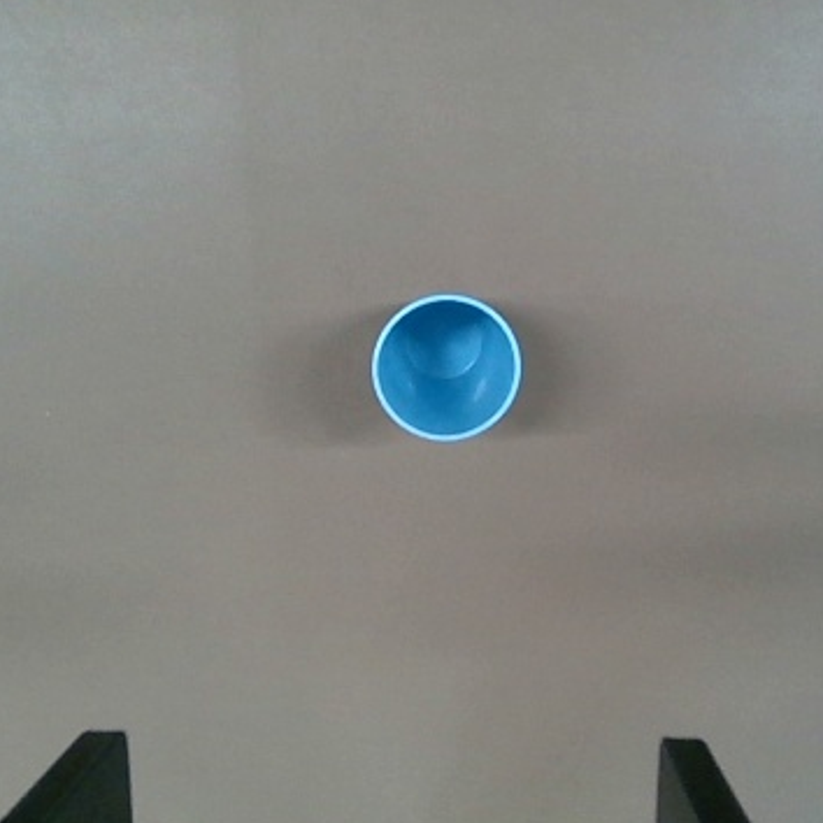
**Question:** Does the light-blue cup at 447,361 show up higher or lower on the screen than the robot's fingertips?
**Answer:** The light-blue cup at 447,361 is higher in the picture.

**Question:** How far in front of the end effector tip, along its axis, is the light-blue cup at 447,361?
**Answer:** The approach-axis offset between the TCP and the light-blue cup at 447,361 is 42.7 cm.

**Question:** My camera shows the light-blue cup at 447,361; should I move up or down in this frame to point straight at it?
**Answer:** Going by the hand-eye camera, the hand must shift toward the light-blue cup at 447,361 up.

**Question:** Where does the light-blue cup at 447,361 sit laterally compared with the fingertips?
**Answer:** The side offset from the fingertips to the light-blue cup at 447,361 works out to 0.6 cm to the right.

